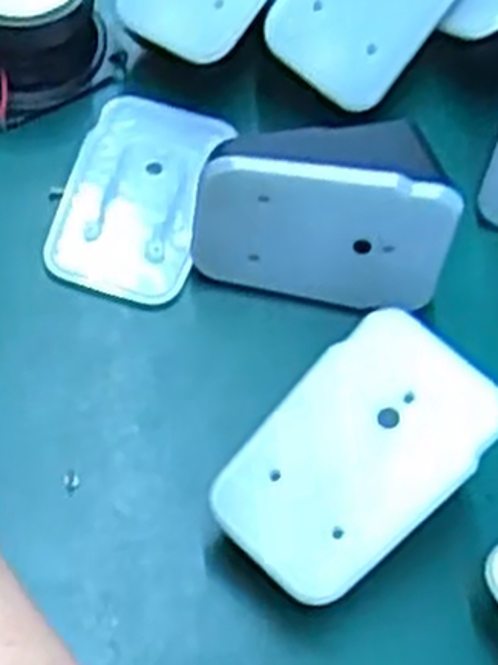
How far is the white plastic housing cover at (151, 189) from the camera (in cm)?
34.8
